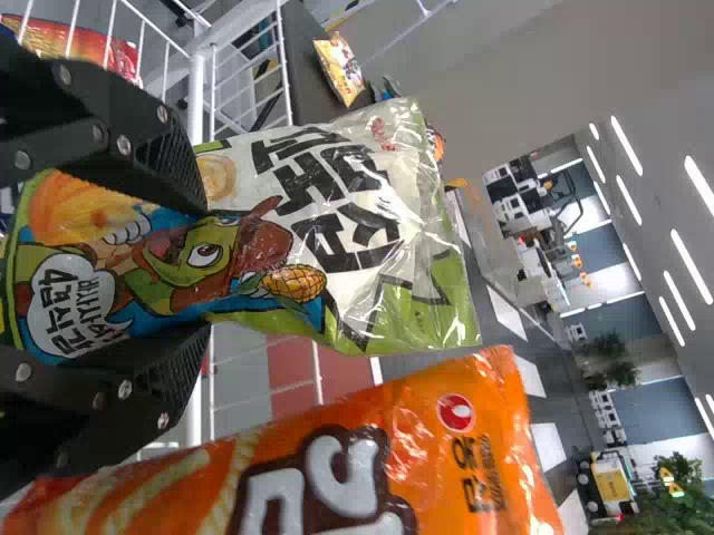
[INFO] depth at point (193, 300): 16 cm.
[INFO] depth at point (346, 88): 119 cm.
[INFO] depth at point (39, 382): 10 cm.
